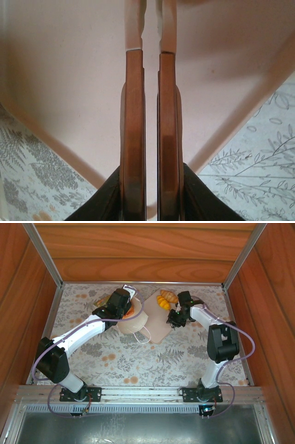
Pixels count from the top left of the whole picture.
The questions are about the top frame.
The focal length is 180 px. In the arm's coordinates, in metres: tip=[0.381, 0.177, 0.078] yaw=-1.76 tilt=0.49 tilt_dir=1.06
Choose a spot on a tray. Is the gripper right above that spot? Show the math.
Tray: at (69, 69)
Spot straight below the gripper: (185, 128)
Gap right in the image ≈ -0.124 m
Gap up in the image ≈ 0.047 m
Image right, in the arm's axes = (cos(yaw), sin(yaw)) = (cos(-1.76), sin(-1.76)) = (-0.188, -0.982)
Image up, in the arm's axes = (-sin(yaw), cos(yaw)) = (0.982, -0.188)
Move = gap right · image right + gap up · image up = -0.124 · (-0.188, -0.982) + 0.047 · (0.982, -0.188) = (0.069, 0.113) m
Target = tip + move = (0.381, 0.177) + (0.069, 0.113) = (0.450, 0.290) m
Length of the move = √(0.069² + 0.113²) = 0.132 m
Lined up (within 0.02 m)? 0.132 ≥ 0.02, so no
